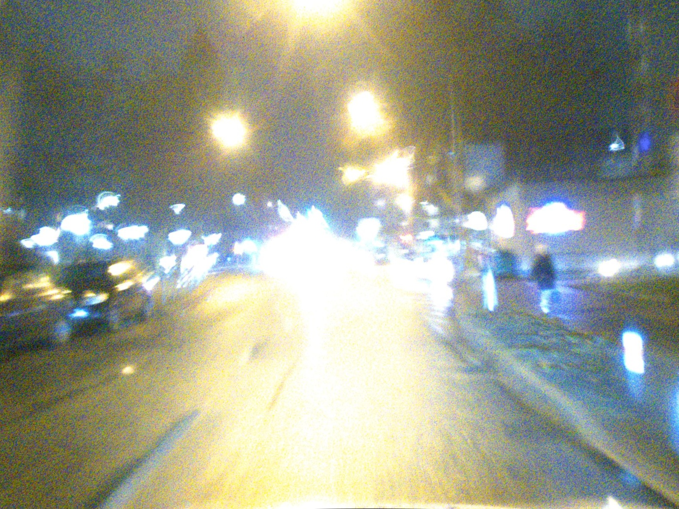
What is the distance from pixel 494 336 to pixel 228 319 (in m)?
6.85

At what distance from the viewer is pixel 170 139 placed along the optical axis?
55.2 metres

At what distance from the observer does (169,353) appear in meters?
10.5

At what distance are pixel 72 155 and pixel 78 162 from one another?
2.87 metres

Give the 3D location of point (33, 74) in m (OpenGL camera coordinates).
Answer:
(-6.62, 3.71, -15.14)

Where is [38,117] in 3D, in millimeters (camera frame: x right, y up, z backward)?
(-22300, 9696, -51837)

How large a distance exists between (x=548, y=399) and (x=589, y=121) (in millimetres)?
2736

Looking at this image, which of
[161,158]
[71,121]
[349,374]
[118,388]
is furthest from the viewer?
[161,158]

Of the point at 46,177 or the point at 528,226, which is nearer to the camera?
the point at 528,226

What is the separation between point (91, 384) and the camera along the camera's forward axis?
8019 mm

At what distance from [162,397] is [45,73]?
10737mm

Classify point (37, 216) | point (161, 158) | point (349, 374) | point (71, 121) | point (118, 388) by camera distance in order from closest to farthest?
point (118, 388), point (349, 374), point (37, 216), point (71, 121), point (161, 158)

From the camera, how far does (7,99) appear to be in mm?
40876

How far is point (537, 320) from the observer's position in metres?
13.4

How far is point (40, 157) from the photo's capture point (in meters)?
54.9

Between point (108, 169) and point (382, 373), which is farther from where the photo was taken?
point (108, 169)

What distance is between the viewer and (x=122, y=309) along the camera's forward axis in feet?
49.1

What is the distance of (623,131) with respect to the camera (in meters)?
6.58

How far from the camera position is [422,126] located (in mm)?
40651

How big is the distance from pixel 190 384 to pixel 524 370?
3945 millimetres

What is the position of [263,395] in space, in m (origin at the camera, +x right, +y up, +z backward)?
(-0.79, -1.40, -7.21)

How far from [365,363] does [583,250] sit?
25.9 meters
